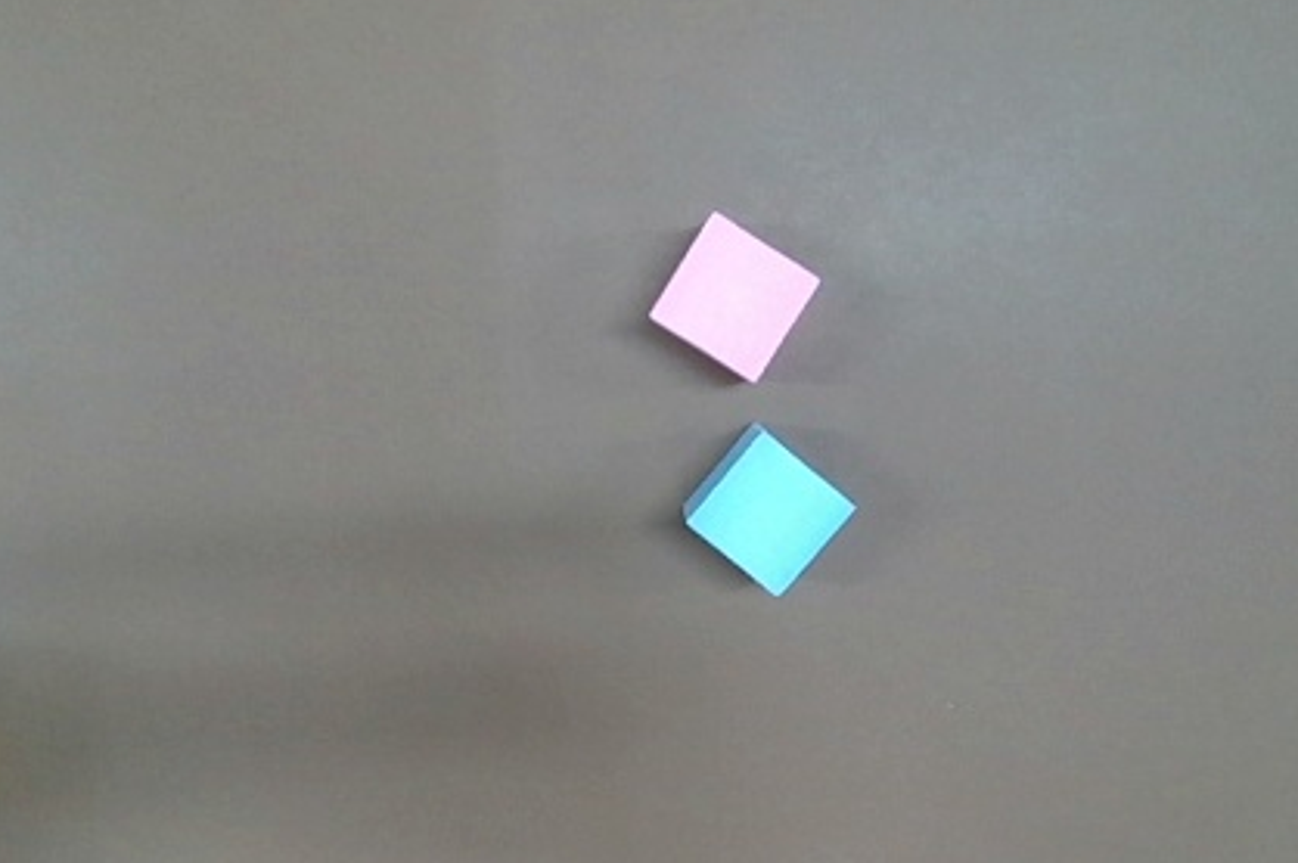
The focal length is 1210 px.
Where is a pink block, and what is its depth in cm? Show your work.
Pixel: (734, 296)
Endpoints: (682, 264), (787, 331)
Span in the image = √((787 - 682)² + (331 - 264)²) = 125 px
Real span ≈ 6.0 cm
Depth = focal length × real span / span in the image = 1210 × 6.0 / 125 = 58.1 cm
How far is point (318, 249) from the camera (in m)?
0.640
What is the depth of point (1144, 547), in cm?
64.5
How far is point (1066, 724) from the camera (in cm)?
66.2
